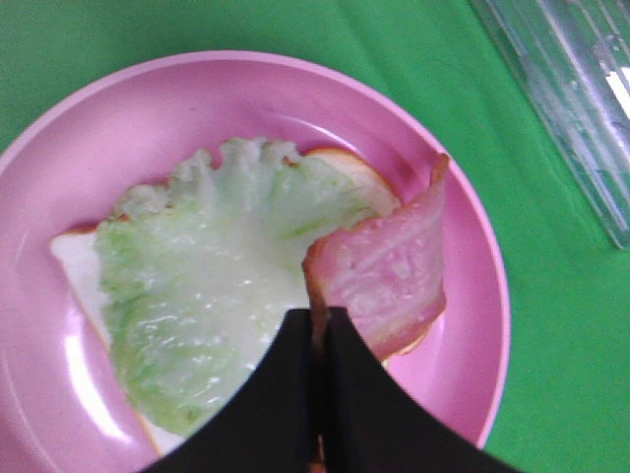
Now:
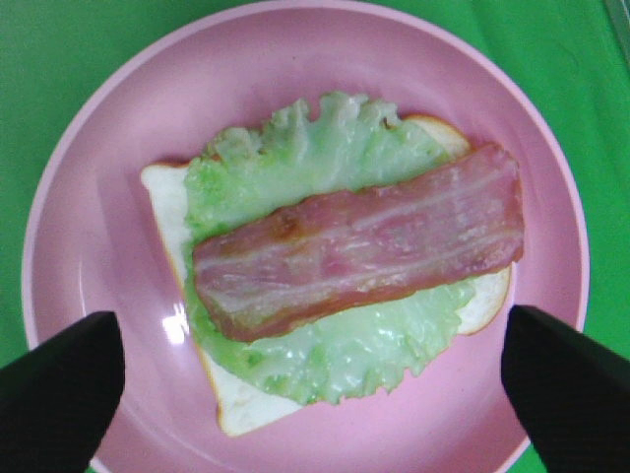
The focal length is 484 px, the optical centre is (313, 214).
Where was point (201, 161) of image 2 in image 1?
[109, 223]
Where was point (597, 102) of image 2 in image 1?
[489, 112]
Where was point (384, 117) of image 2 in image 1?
[285, 156]
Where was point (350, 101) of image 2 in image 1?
[250, 144]
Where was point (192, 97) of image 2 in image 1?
[95, 161]
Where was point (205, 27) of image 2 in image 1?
[94, 95]
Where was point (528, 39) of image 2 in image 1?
[416, 63]
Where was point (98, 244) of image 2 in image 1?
[18, 322]
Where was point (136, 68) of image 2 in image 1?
[28, 144]
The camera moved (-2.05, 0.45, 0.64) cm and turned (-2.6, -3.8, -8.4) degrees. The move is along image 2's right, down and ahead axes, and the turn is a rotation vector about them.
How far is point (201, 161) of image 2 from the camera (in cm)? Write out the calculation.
Same point in image 1: (109, 223)
Lens distortion: small
With the camera's turn undone = (109, 223) rotated by (2.6, 3.8, 8.4) degrees = (148, 174)
Parallax in x = 148 - 201 = -53 px
Pixels from centre = 148 - 313 = -165 px
Depth = (focal length · move right - pixels from centre · move ahead) / parallax = (484 · (-2.05) - (-165) · 0.64) / (-53) = (-992.2 - (-105.6)) / (-53) = -886.6 / (-53) = 16.7 cm
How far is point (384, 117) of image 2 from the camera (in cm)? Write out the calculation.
Same point in image 1: (285, 156)
Lens distortion: small
With the camera's turn undone = (285, 156) rotated by (2.6, 3.8, 8.4) degrees = (327, 133)
Parallax in x = 327 - 384 = -57 px
Pixels from centre = 327 - 313 = 14 px
Depth = (focal length · move right - pixels from centre · move ahead) / parallax = (484 · (-2.05) - 14 · 0.64) / (-57) = (-992.2 - 8.96) / (-57) = -1001.16 / (-57) = 17.6 cm
